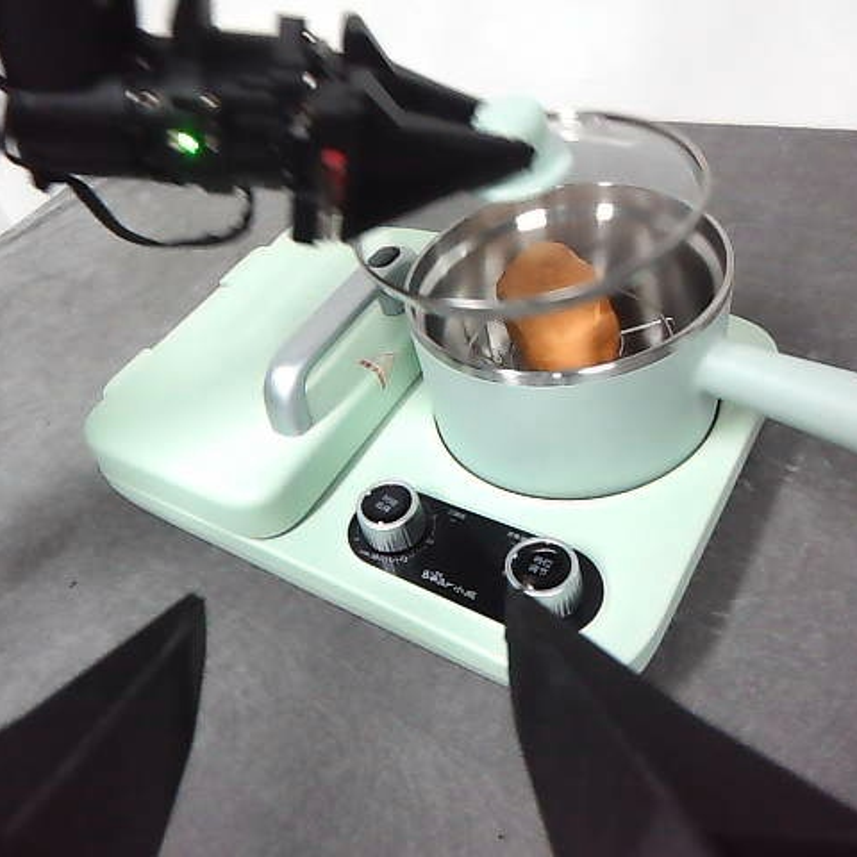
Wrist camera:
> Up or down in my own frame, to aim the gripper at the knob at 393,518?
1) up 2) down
2) down
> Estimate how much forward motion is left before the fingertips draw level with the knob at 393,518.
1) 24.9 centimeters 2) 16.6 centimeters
1) 24.9 centimeters
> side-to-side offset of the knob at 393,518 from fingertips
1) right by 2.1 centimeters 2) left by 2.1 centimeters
1) right by 2.1 centimeters
